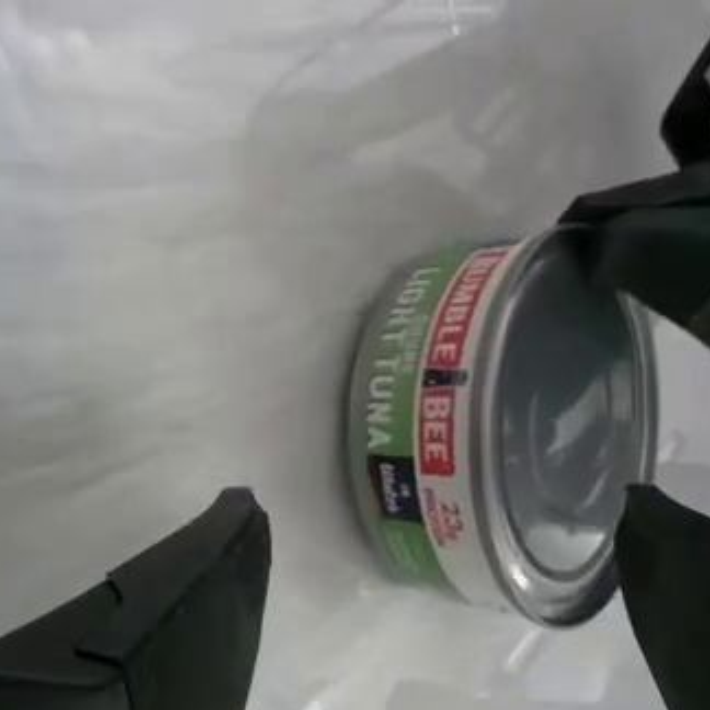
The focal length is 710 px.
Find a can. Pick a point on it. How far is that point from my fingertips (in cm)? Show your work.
Where the fingertips would meet: pixel (440, 525), depth ≈ 11.0 cm
Can: pixel (502, 386), depth ≈ 13.3 cm
Forward = object depth - fingertip depth = 13.3 - 11.0 = 2.3 cm
Right of the fingertips ≈ 1.4 cm
Down from the fingertips ≈ -2.2 cm
Straight-line distance = √(forward² + right² + down²) = √(2.3² + 1.4² + (-2.2)²) = 3.5 cm
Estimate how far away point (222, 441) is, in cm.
12.5
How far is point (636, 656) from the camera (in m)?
0.283
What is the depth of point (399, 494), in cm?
14.1
